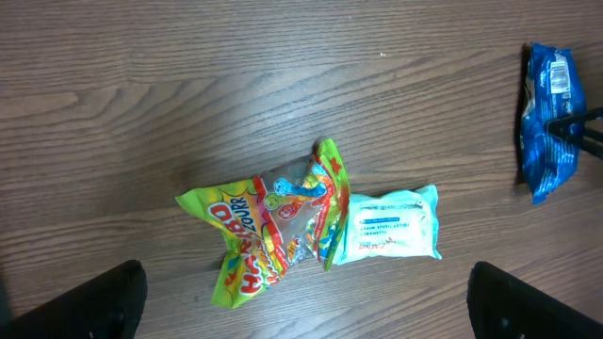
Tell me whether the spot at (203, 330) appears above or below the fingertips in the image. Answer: In the image, the spot at (203, 330) is below the fingertips.
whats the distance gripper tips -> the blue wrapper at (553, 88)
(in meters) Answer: I estimate 0.408 m.
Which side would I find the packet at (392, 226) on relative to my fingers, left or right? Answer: Confirmed: right.
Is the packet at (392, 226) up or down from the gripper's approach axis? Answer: It's down.
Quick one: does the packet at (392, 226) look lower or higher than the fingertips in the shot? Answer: The packet at (392, 226) is higher in the shot.
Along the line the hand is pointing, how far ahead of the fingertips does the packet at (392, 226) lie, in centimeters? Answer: Around 20.2 cm to go.
